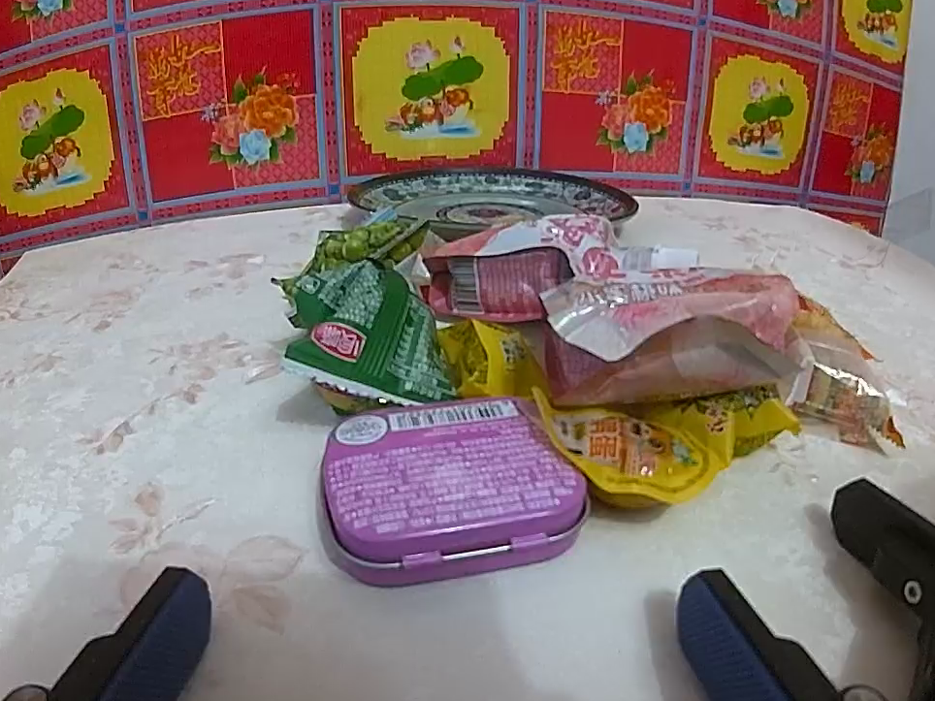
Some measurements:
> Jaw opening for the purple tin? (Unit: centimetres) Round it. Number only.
6
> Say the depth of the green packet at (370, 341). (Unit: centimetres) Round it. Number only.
16
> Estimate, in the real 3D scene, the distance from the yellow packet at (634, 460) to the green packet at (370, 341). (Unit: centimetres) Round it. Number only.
8
